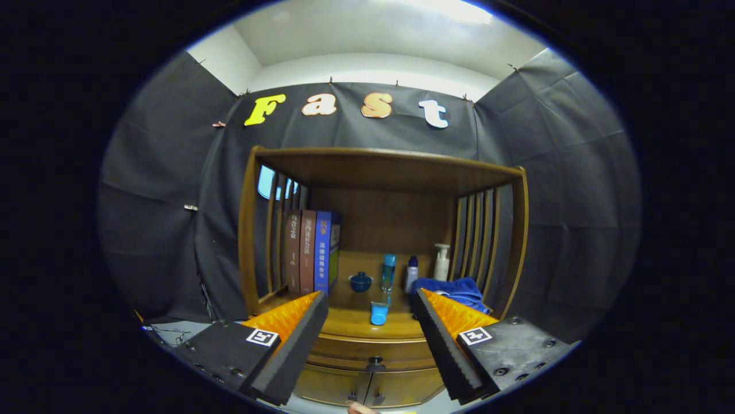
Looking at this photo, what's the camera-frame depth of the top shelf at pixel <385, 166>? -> 37.1 centimeters
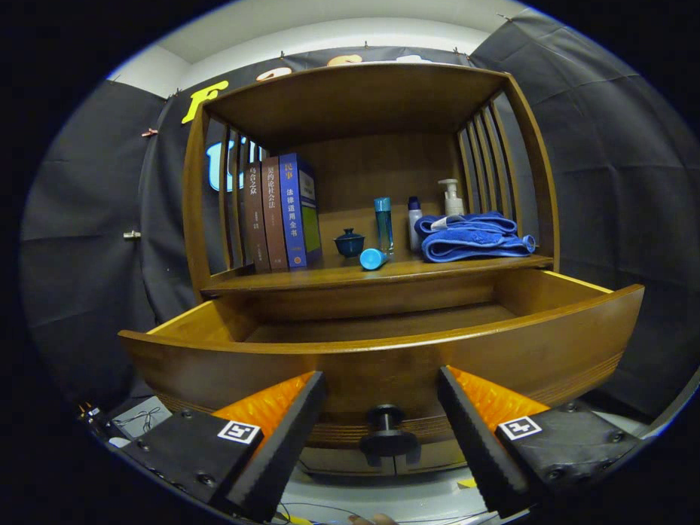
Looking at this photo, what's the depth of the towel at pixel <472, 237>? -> 33.0 centimeters
